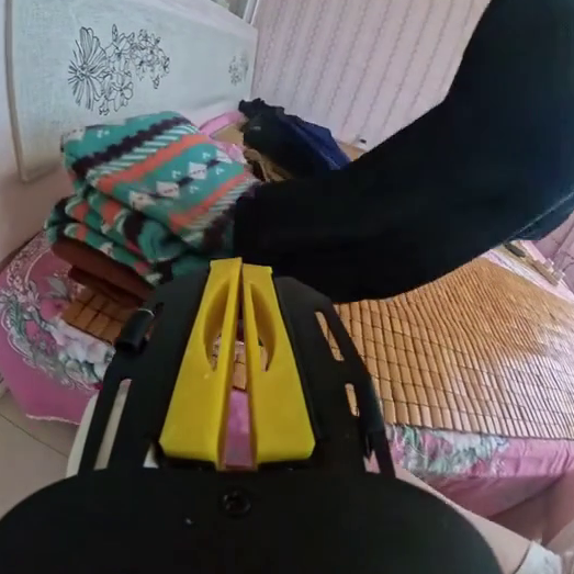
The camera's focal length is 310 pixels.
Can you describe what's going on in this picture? A gripper with yellow jaws is in front of a bed with a tiled mat, where a black-sleeved arm reaches across to a pile of patterned fabric by a pale headboard.
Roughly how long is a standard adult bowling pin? A standard bowling pin is about 38 centimetres (15 inches) tall.
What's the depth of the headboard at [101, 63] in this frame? 0.481m.
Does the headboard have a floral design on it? Yes, dark line-drawn flowers decorate the headboard.
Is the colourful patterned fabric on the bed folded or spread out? It is folded into a thick bundle.
